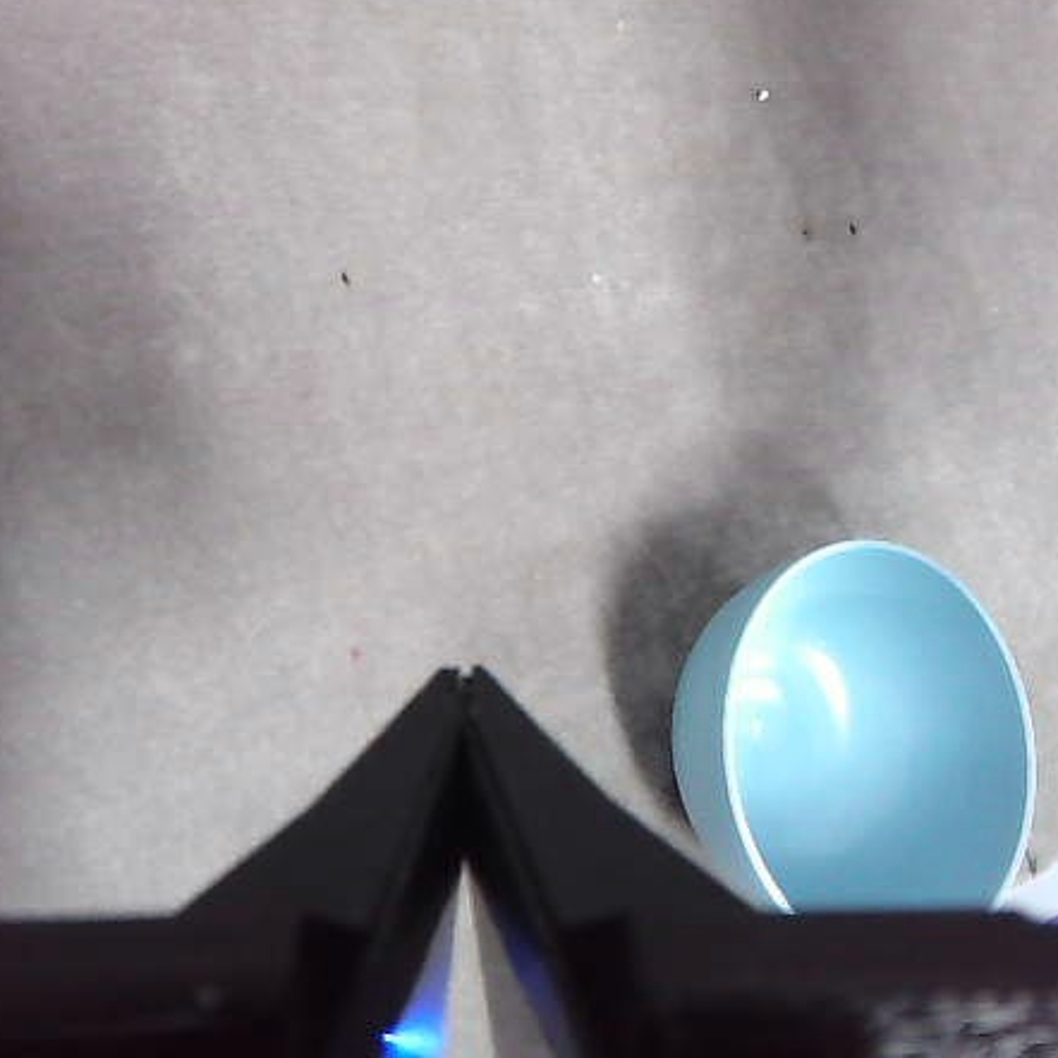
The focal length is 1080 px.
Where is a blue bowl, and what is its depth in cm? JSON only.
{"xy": [850, 721], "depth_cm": 37.3}
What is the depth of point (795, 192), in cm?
41.3
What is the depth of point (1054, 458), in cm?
45.2
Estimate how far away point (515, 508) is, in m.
0.34
